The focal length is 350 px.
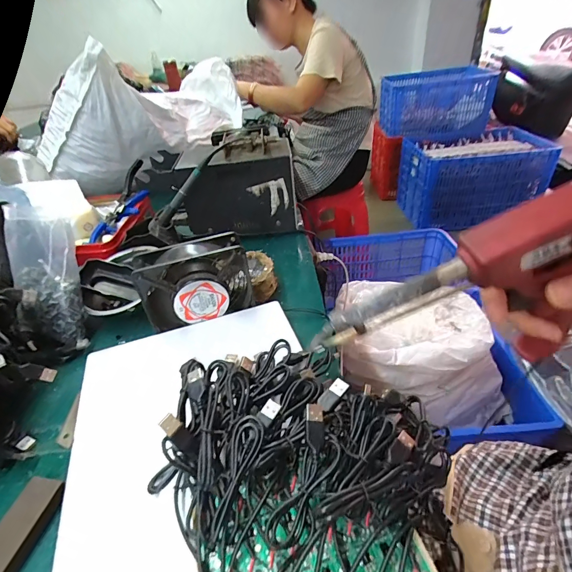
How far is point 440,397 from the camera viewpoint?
86.2 centimetres

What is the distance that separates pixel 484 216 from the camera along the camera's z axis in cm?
210.4

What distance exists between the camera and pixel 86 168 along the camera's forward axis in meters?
0.755

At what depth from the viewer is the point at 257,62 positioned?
6.649 ft

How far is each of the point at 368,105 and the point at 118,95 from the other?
3.091 feet

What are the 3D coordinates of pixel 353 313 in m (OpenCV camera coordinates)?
(0.040, 0.016, 0.204)

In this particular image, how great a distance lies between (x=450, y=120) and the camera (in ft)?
7.961

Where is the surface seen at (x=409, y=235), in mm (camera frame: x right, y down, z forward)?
(510, -211, 1446)

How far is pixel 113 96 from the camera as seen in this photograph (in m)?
0.660

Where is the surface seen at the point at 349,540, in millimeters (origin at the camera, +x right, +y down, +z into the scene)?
(42, 167, 230)

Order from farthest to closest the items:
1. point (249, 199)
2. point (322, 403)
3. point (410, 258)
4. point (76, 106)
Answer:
point (410, 258) > point (76, 106) > point (249, 199) > point (322, 403)

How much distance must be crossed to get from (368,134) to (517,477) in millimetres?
1326

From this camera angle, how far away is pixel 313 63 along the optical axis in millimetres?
1046

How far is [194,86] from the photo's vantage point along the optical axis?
1043 mm

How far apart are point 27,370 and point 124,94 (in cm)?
55.0

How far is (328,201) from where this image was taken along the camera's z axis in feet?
5.063

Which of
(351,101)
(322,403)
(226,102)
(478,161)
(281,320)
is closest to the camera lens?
(322,403)

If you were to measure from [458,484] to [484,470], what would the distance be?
4.2 centimetres

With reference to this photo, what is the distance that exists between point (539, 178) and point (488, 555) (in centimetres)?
226.5

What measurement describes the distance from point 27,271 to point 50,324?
3.21 inches

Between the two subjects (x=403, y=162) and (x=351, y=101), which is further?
(x=403, y=162)

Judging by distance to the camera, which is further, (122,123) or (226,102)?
(226,102)

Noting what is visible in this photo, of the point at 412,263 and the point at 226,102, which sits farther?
the point at 412,263
